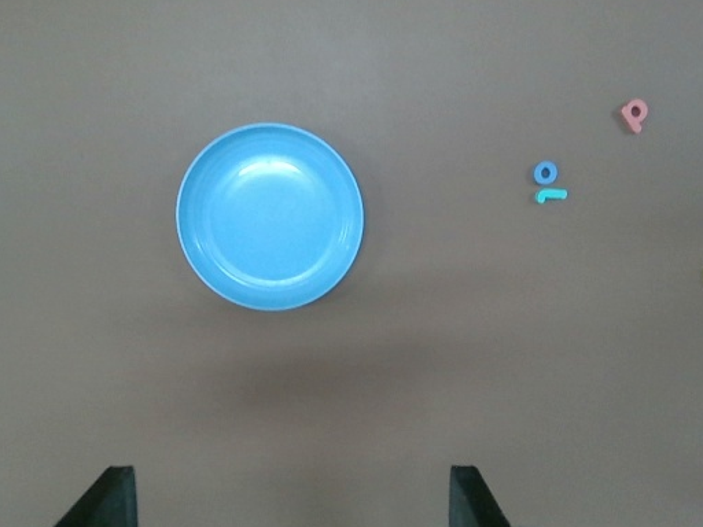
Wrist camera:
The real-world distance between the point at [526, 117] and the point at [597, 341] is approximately two hundred seventy-two millimetres.
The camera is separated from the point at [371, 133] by five hundred seventy-six millimetres.
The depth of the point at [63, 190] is five hundred sixty-six millimetres.
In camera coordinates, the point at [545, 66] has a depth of five hundred seventy-four millimetres.
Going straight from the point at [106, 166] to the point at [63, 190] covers fifty-four millimetres.
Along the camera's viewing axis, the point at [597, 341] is six hundred thirty-two millimetres out.
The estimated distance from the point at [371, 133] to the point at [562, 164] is two hundred twelve millimetres.
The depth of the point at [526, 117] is five hundred eighty-two millimetres.
